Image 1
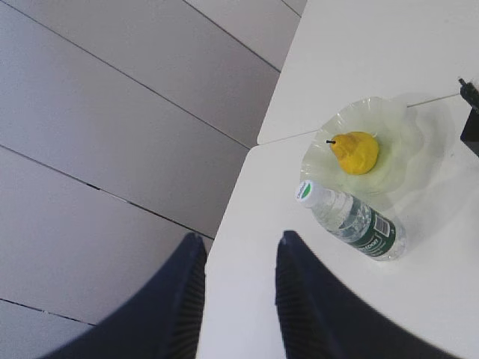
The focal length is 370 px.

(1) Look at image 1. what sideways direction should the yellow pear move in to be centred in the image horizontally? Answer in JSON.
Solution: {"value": "left"}
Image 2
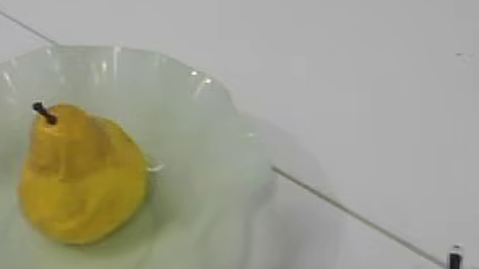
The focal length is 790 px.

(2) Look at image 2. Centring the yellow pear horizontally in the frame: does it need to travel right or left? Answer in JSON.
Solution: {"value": "right"}
